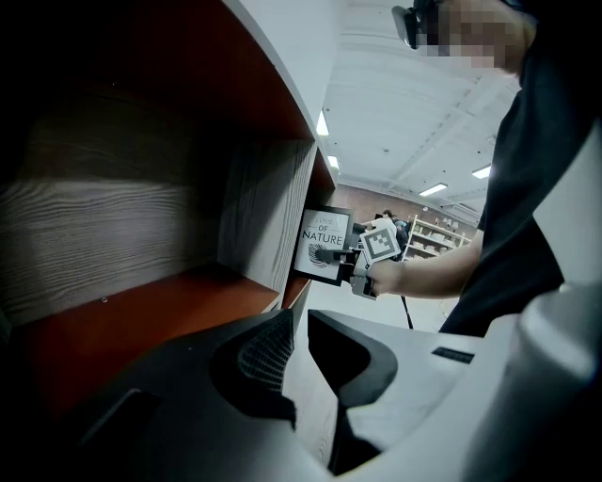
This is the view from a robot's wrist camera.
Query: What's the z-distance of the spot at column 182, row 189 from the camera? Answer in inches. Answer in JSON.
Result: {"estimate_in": 5.6}
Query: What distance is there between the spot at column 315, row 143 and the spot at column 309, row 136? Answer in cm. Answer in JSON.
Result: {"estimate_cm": 1.1}
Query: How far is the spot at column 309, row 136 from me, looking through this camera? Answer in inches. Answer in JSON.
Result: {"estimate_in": 5.7}
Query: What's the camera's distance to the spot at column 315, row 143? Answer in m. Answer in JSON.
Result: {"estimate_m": 0.152}
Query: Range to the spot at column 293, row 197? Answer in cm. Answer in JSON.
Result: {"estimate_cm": 16.7}
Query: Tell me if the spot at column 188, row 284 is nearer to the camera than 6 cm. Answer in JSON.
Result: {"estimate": false}
